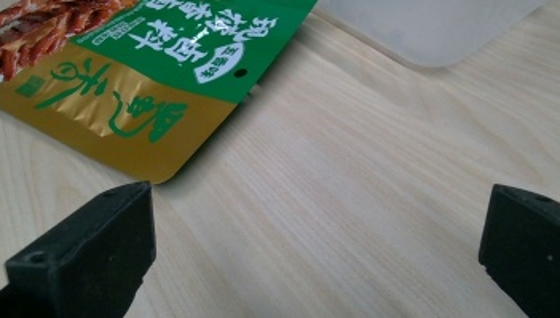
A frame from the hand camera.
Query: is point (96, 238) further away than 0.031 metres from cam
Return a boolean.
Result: True
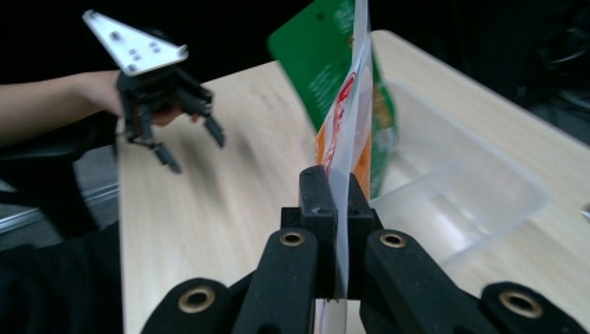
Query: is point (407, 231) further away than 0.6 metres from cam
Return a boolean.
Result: False
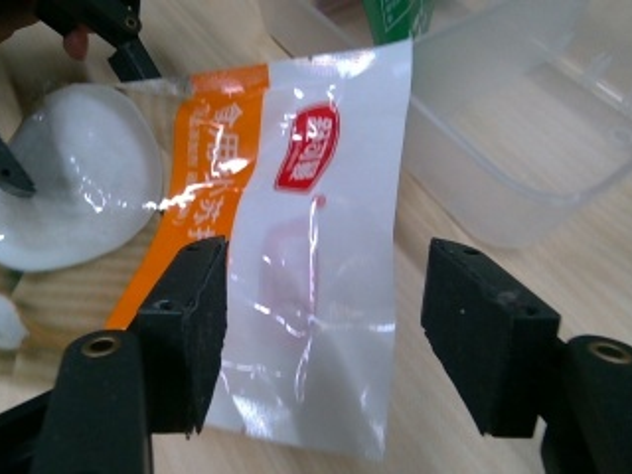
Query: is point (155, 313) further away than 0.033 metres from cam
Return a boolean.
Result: True
